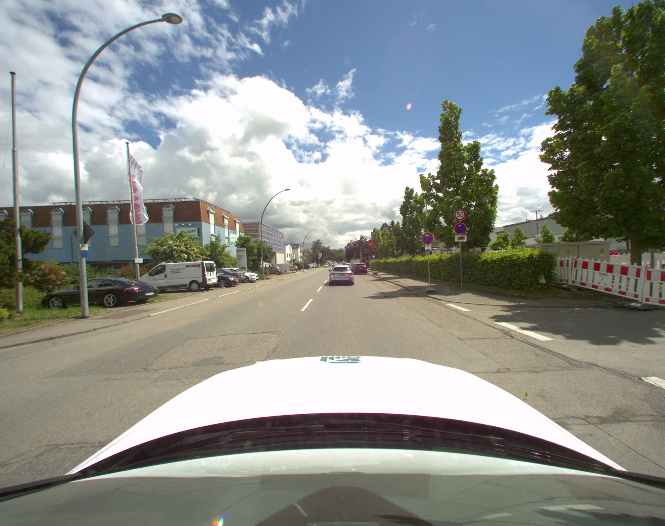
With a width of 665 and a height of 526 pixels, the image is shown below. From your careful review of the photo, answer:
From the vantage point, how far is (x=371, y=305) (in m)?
9.09

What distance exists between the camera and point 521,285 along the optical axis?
9.28 metres

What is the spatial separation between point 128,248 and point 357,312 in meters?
39.0

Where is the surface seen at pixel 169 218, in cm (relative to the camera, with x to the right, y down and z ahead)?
(-2278, -578, 3377)

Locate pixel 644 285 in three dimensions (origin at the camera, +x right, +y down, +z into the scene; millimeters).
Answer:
(9932, 759, 8040)

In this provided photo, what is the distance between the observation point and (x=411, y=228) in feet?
75.2

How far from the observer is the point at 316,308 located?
8.65 meters

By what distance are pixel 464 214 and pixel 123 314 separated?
15359mm

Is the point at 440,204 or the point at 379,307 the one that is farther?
the point at 440,204

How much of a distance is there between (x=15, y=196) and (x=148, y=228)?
29.7 m

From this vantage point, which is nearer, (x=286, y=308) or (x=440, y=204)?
(x=286, y=308)

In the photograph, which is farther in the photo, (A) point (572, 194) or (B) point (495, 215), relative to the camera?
(B) point (495, 215)

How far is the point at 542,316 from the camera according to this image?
21.4 ft

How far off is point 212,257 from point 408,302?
24291mm

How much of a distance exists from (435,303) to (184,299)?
12382mm

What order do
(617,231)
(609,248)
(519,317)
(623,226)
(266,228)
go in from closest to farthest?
(519,317) < (617,231) < (623,226) < (609,248) < (266,228)

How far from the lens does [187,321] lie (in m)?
7.43

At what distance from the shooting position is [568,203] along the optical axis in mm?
8831

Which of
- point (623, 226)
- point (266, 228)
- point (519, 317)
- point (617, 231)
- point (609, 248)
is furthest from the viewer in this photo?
point (266, 228)

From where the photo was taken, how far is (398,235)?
940 inches

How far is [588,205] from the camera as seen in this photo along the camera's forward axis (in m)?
8.27

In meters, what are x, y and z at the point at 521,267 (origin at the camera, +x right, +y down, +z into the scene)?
(6.83, 0.21, 9.21)

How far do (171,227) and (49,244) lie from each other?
27.9m
